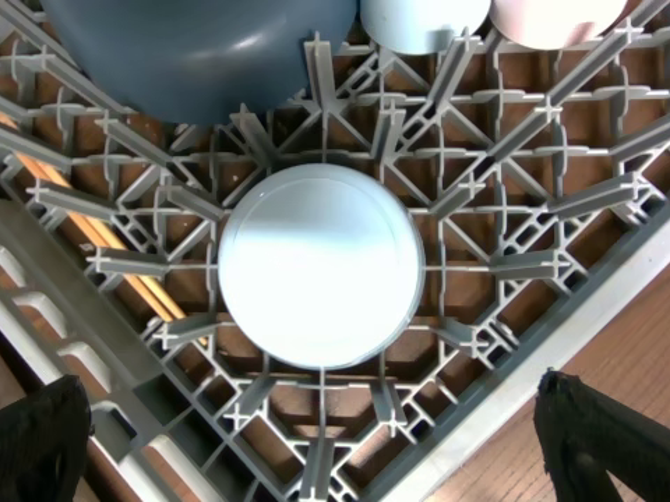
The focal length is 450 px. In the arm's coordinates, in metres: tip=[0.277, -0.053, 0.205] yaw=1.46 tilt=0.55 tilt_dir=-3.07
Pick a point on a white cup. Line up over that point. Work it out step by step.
White cup: at (413, 27)
Spot straight below the gripper: (332, 349)
Error right in the picture ≈ 0.043 m
Error up in the picture ≈ 0.175 m
Picture right, in the arm's axes = (cos(yaw), sin(yaw)) = (cos(1.46), sin(1.46)) = (0.111, 0.994)
Picture up, in the arm's axes = (-sin(yaw), cos(yaw)) = (-0.994, 0.111)
Move = error right · picture right + error up · picture up = 0.043 · (0.111, 0.994) + 0.175 · (-0.994, 0.111) = (-0.169, 0.062) m
New position = tip + move = (0.277, -0.053) + (-0.169, 0.062) = (0.108, 0.009) m
Distance to move = √((-0.169)² + 0.062²) = 0.180 m
Lined up to begin with (within 0.02 m)? 0.180 ≥ 0.02, so no
